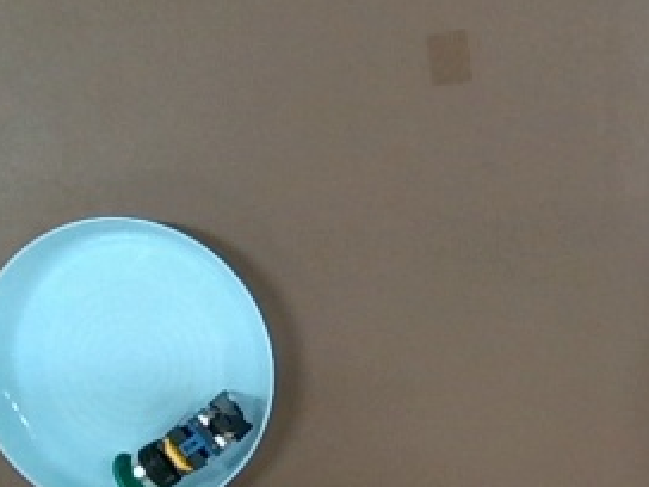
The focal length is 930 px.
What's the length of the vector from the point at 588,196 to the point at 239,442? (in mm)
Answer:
261 mm
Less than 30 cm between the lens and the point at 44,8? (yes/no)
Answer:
no
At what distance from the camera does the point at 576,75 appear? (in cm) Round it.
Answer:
54 cm
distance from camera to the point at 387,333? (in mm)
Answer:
570 mm
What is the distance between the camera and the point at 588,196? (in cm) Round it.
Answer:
54 cm
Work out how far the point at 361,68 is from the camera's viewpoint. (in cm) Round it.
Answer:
57 cm
